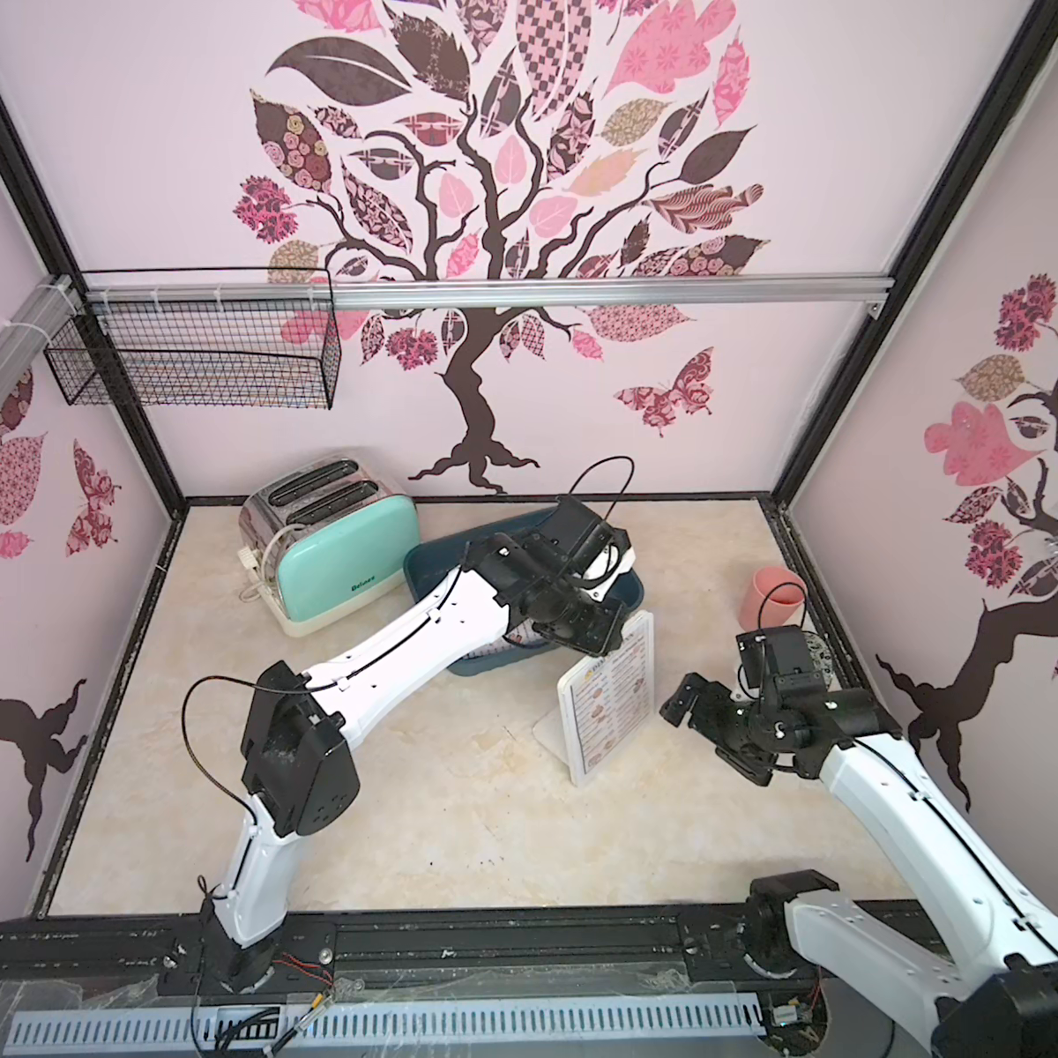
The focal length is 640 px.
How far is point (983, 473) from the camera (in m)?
0.814
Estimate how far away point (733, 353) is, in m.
1.084
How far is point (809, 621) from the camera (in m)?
1.063
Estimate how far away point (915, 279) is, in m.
0.920
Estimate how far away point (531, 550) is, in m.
0.632
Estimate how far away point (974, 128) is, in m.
0.792
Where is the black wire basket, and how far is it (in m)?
(279, 353), 0.815 m
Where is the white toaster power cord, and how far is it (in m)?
(257, 590), 1.064 m
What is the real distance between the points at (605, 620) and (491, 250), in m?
0.571
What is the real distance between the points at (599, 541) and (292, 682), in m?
0.323
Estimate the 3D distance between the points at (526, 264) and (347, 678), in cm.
70.8
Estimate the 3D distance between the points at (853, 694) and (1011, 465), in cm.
43.5
